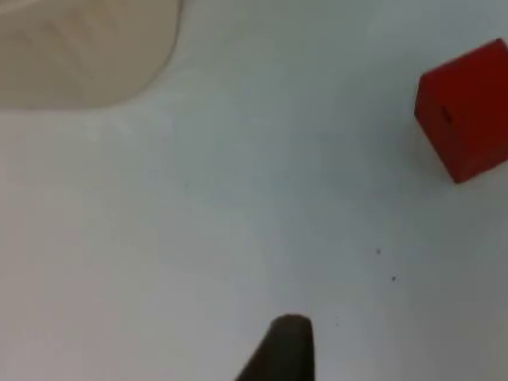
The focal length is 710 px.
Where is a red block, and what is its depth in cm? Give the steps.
Pixel: (481, 109)
Opposite edges: (454, 58), (506, 159)
Size in the image = √((506 - 454)² + (159 - 58)²) = 114 px
Actual size ≈ 6.2 cm
Distance = focal length · actual size / size in the image = 710 · 6.2 / 114 = 38.6 cm
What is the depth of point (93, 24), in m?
0.35
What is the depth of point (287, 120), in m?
0.41
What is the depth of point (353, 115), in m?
0.41
